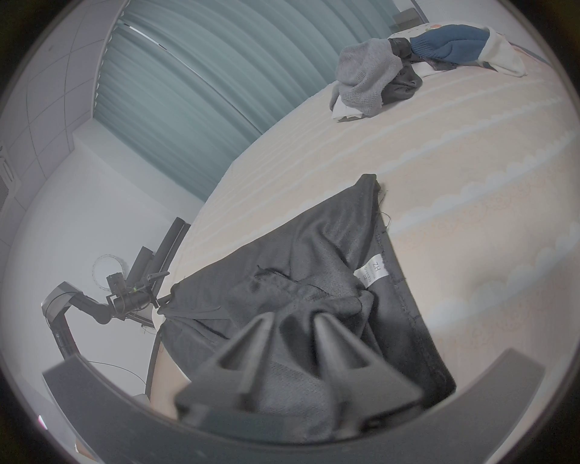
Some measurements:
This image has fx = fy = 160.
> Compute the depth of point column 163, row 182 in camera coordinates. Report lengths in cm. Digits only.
193.9
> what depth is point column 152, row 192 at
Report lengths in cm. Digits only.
181.6
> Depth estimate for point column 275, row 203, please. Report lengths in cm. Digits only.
28.4
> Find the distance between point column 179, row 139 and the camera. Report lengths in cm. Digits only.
157.5
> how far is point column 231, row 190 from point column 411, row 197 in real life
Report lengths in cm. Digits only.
66.1
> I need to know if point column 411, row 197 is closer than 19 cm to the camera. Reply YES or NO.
YES
